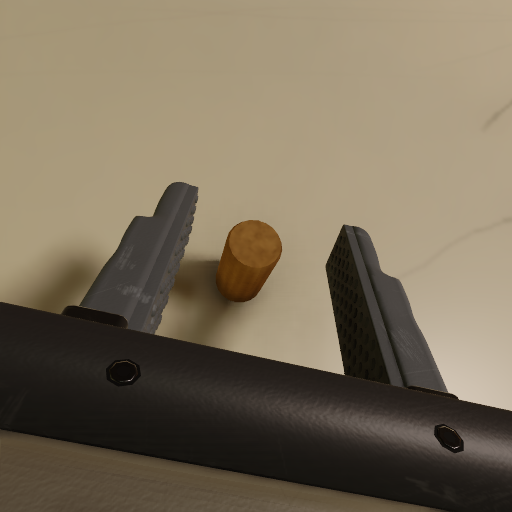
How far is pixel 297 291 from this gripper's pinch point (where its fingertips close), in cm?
6.3

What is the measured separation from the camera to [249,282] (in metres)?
0.170

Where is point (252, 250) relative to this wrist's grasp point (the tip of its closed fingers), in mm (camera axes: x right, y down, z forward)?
(-5, 8, 8)

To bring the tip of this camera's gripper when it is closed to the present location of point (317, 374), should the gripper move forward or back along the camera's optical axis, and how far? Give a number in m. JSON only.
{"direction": "back", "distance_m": 0.085}

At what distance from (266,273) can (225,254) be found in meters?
0.018

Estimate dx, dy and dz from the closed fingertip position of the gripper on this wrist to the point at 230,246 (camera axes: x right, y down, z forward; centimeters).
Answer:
(-1.3, 0.7, 0.7)

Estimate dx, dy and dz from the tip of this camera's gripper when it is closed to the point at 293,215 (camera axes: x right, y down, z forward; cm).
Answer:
(1.7, -1.2, 7.1)

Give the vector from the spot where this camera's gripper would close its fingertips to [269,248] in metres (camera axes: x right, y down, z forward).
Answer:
(0.002, 0.007, 0.010)

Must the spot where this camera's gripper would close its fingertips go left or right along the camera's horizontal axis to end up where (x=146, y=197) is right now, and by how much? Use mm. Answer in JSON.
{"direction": "left", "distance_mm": 60}

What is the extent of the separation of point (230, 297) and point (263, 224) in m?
0.043

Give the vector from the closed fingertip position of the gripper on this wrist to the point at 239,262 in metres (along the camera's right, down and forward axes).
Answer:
(-0.010, 0.013, 0.006)

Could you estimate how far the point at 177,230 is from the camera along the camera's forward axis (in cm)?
11.7

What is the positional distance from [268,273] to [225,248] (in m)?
0.021

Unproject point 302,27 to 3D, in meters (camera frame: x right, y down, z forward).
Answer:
(0.033, -0.161, 0.288)

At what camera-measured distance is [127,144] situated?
0.725ft

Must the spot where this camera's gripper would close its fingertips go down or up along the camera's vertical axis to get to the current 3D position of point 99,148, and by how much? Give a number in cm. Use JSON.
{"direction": "up", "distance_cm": 4.7}

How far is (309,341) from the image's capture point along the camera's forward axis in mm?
196

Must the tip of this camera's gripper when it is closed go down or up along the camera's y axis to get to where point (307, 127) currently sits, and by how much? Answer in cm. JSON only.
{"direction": "up", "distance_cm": 6.9}

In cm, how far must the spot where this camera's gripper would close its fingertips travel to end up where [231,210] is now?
6.8

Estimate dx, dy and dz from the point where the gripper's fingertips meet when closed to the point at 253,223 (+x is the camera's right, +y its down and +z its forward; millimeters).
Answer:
(-4, -3, 13)
